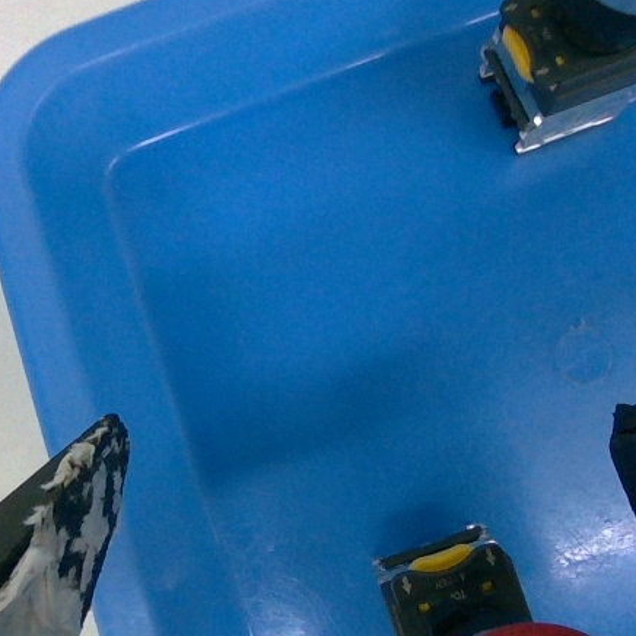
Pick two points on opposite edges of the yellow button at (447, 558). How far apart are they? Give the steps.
Physical size ≈ 1.4 cm
Opposite edges: (412, 570), (472, 550)
Size in pixels = √((472 - 412)² + (570 - 550)²) = 63 px
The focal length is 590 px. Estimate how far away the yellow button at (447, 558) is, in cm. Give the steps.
Depth = focal length × physical size / size in pixels = 590 × 1.4 / 63 = 13.1 cm
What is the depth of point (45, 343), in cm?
14.4
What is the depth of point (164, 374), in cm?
16.8
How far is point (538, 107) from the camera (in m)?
0.150
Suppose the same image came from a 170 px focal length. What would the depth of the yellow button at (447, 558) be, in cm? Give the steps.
Depth = focal length × physical size / size in pixels = 170 × 1.4 / 63 = 3.8 cm
